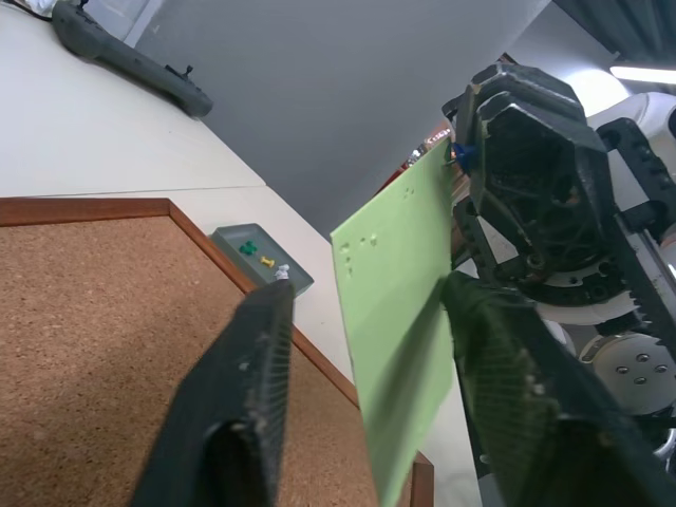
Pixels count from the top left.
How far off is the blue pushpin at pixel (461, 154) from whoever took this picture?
4.2 inches from the camera.
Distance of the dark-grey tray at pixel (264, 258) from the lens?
About 15.9 inches.
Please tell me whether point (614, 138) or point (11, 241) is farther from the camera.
Point (11, 241), by depth.
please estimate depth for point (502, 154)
The camera is 3.9 inches from point (502, 154).
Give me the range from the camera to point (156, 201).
That's 12.5 inches.
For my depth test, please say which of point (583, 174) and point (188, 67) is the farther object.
Point (188, 67) is the farther one.
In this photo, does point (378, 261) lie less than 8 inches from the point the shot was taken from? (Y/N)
Y
